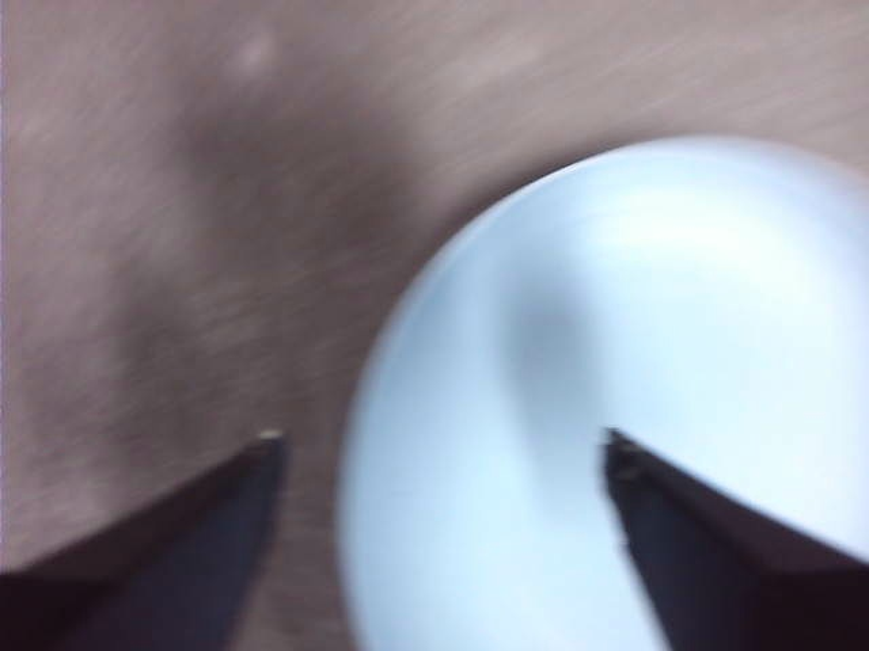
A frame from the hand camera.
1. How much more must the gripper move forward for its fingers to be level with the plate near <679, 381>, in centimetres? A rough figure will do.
Approx. 8 centimetres.
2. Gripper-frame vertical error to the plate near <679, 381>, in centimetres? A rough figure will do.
Down: 2 centimetres.
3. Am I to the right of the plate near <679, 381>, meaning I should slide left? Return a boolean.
False
